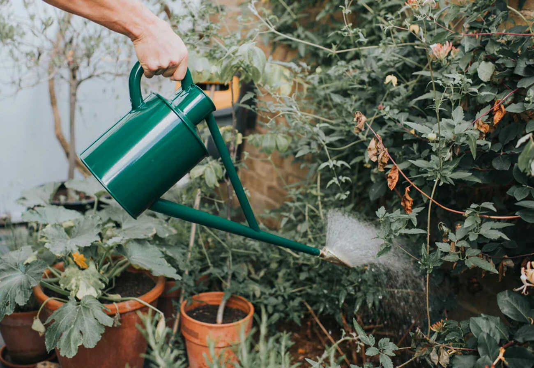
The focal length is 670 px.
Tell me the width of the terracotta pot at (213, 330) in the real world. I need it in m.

0.17 m

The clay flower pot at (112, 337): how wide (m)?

0.27 m

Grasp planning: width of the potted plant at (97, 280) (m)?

0.42 m

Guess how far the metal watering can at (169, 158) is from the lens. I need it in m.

1.10 m

